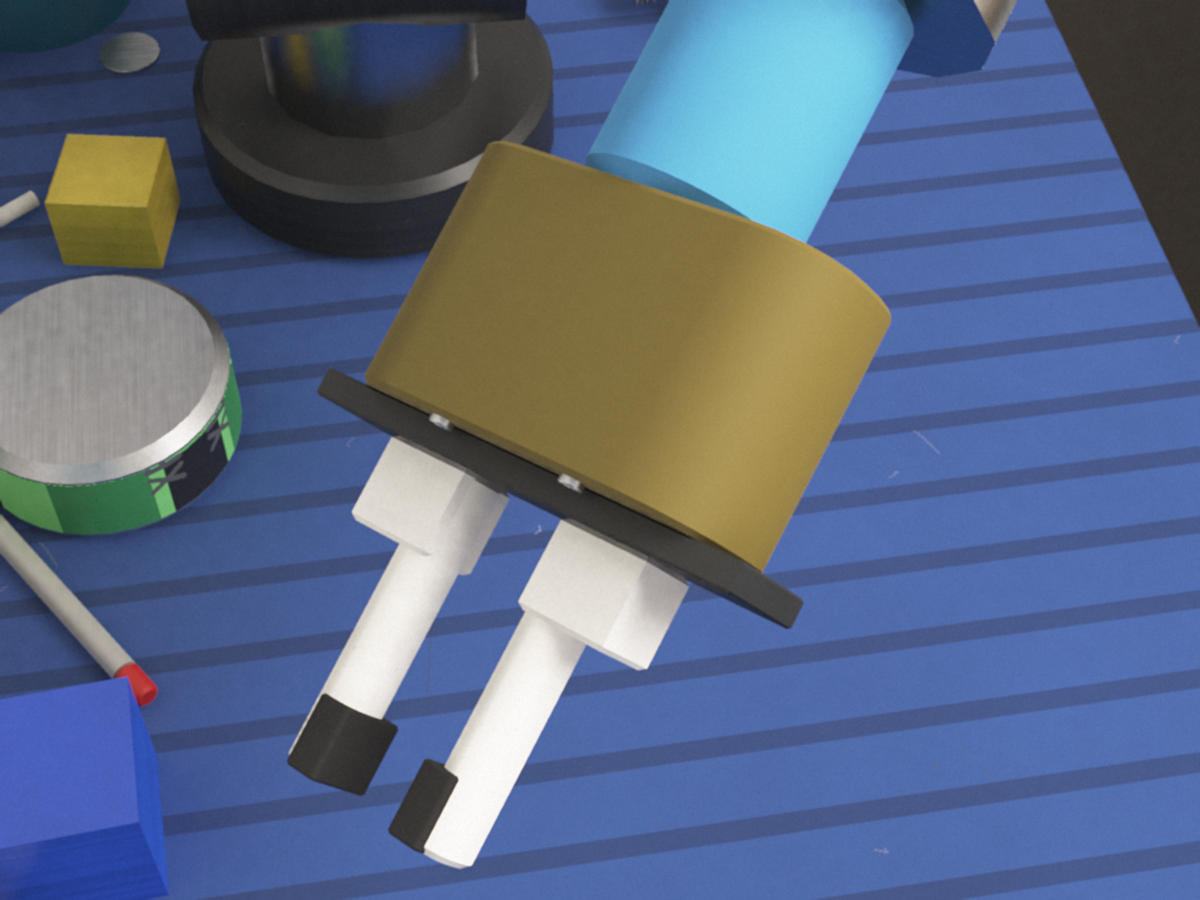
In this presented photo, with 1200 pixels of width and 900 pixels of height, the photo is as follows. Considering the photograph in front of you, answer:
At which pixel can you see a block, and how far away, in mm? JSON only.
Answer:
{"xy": [113, 201], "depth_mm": 638}

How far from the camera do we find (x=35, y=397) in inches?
22.91

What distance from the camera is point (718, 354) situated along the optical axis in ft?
1.061

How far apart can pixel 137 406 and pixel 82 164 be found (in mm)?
115

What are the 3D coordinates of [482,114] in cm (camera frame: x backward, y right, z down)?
(-66.1, -4.1, -11.7)

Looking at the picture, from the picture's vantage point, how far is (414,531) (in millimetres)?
360

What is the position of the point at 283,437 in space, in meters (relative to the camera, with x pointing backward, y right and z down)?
(-0.617, -0.103, -0.004)

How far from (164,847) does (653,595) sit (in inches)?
9.75

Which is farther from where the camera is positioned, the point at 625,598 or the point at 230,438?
the point at 230,438

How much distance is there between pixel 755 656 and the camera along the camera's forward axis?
0.567 metres

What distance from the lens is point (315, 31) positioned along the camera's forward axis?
617 mm

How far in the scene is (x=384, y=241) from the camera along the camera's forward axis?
0.654m

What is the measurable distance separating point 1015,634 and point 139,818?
261mm

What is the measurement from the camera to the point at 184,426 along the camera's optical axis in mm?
577

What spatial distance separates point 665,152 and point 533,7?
0.427 meters

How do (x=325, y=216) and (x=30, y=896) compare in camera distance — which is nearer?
(x=30, y=896)

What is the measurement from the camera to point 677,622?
0.574 m

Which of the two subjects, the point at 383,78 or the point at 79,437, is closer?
the point at 79,437
